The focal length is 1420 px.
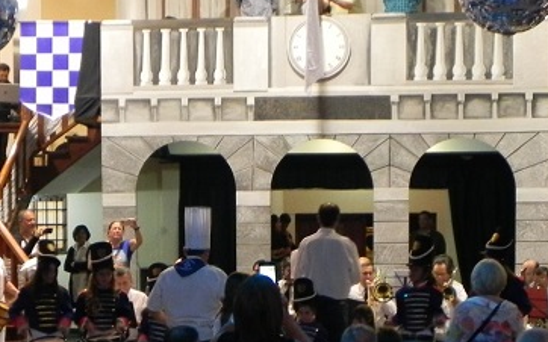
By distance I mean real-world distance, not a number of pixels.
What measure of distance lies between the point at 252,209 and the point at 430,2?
3.93 meters

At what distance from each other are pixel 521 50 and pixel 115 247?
4.80 metres

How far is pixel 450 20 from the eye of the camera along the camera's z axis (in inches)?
609

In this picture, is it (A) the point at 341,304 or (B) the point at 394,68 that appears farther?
(B) the point at 394,68

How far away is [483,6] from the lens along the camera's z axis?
750 cm

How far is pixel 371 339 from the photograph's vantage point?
696 centimetres

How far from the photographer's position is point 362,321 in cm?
788

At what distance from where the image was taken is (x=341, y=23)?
15591mm

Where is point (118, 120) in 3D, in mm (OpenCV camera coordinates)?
(-1729, -565, 15788)

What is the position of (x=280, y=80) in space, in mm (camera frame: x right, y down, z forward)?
(73, -988, 15632)

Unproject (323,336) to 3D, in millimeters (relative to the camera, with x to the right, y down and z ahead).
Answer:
(299, 1009, 8621)

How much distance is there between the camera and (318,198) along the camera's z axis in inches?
705

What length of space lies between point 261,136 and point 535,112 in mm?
2970

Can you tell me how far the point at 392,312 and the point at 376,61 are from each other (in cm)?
395

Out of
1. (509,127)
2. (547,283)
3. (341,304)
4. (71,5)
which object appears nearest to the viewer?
(341,304)

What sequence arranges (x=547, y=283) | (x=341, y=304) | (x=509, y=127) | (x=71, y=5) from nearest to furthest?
(x=341, y=304) → (x=547, y=283) → (x=509, y=127) → (x=71, y=5)

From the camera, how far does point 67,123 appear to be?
1686 centimetres

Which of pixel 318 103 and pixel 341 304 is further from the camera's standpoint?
pixel 318 103

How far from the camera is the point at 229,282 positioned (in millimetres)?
7859

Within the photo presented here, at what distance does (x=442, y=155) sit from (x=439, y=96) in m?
2.31

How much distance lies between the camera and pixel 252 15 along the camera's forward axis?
16.1m

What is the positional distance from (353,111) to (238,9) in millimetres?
2238

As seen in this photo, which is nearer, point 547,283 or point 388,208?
point 547,283
